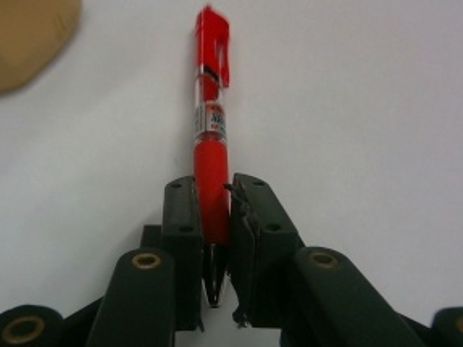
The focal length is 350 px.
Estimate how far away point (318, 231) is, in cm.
13.1
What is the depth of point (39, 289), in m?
0.12
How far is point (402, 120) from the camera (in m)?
0.15
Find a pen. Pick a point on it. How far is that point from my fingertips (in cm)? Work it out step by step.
Where the fingertips would meet: pixel (210, 217), depth ≈ 11.4 cm
Pen: pixel (212, 25), depth ≈ 16.6 cm
Ahead = object depth - fingertip depth = 16.6 - 11.4 = 5.2 cm
Right of the fingertips ≈ 0.5 cm
Down from the fingertips ≈ -8.8 cm
Distance = √(ahead² + right² + down²) = √(5.2² + 0.5² + (-8.8)²) = 10.2 cm
